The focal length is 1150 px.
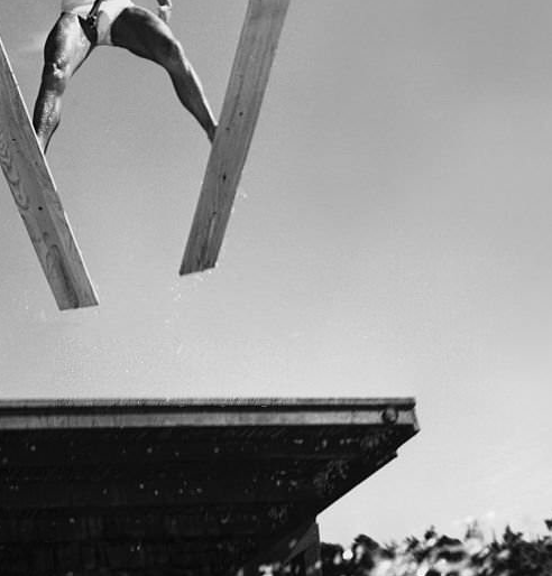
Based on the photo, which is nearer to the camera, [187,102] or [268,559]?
[268,559]

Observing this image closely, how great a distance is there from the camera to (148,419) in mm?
4054

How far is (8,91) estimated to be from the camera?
5519 millimetres

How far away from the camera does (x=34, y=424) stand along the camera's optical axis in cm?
388

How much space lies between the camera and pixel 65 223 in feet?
18.0

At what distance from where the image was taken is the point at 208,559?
5159 millimetres

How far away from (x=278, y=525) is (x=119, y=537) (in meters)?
0.77

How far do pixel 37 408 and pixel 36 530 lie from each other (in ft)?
3.41

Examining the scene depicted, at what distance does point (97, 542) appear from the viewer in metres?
4.86

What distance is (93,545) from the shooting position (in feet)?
16.0

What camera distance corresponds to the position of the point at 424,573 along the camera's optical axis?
339 cm

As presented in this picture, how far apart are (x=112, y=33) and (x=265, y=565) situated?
9.34 ft

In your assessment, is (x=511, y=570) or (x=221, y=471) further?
(x=221, y=471)

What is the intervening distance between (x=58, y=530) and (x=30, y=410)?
3.44 feet

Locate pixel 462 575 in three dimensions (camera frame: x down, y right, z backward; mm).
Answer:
(762, 494, -3063)

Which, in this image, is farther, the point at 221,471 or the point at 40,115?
the point at 40,115

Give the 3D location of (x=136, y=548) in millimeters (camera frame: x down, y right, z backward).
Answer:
(1138, -607, -4947)

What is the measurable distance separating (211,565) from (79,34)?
2707 millimetres

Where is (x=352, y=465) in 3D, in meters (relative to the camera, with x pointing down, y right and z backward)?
(0.74, 0.32, -4.78)

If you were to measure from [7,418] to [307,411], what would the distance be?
1.11 m

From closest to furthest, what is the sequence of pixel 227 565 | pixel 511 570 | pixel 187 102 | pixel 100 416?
pixel 511 570, pixel 100 416, pixel 227 565, pixel 187 102

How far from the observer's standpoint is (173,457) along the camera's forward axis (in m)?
4.45

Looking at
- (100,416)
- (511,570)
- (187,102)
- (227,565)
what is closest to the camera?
(511,570)
